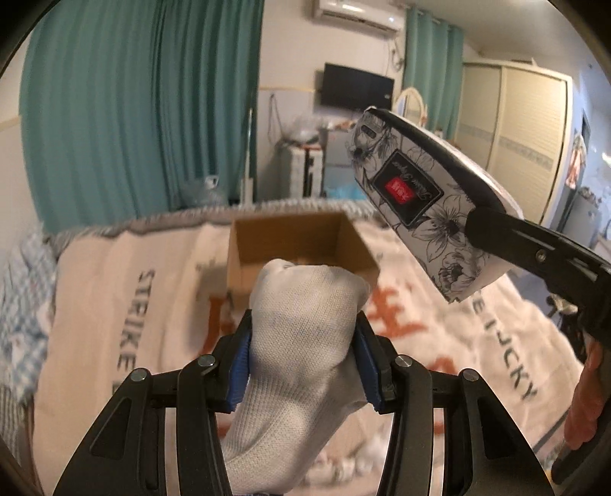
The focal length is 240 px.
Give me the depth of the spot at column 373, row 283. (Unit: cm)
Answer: Approximately 32.9 cm.
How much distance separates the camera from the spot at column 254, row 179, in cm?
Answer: It's 211.8 cm away.
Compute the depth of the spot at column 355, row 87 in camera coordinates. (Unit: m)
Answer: About 1.712 m from the camera.
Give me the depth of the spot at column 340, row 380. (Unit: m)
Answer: It's about 0.085 m away.
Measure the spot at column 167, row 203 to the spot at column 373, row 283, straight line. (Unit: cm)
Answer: Somewhere around 224.7 cm.
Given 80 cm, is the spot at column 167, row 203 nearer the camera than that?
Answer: No.
